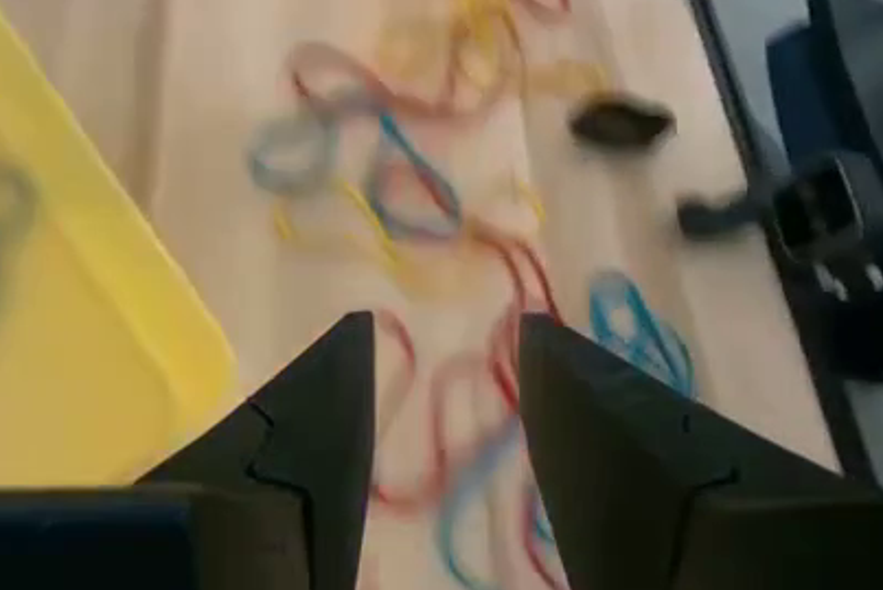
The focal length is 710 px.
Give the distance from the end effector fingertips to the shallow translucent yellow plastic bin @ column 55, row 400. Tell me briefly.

18.1 centimeters, roughly.

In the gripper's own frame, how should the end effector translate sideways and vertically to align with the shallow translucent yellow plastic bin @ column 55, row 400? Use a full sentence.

It's 12.1 centimeters left and 8.3 centimeters down in the gripper's frame.

